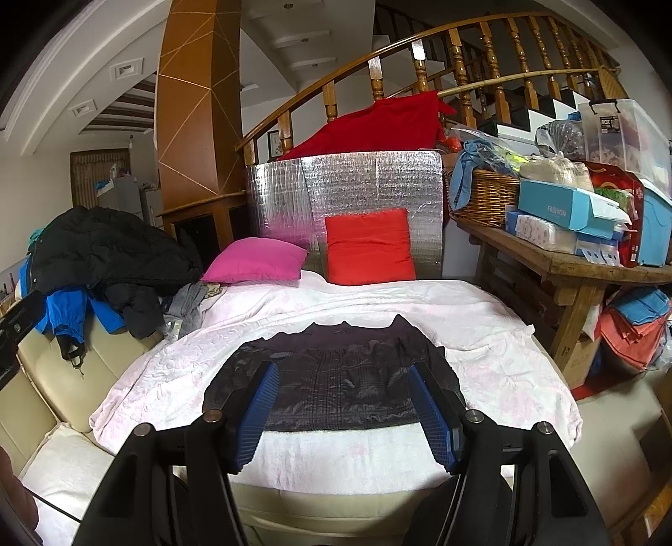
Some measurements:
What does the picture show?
Two black grippers with blue pads face a dark garment laid out on a white-covered seat, with cushions, a cluttered wooden table and a curved staircase around it.
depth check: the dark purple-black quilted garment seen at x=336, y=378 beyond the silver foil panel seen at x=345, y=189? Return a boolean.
False
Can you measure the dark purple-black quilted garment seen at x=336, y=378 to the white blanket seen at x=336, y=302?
0.465 m.
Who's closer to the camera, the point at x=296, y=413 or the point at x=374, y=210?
The point at x=296, y=413.
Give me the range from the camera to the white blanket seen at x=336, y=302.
0.933 m.
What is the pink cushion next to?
The pink cushion is next to the red cushion.
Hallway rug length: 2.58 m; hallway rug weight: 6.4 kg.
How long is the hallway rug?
2.58 m
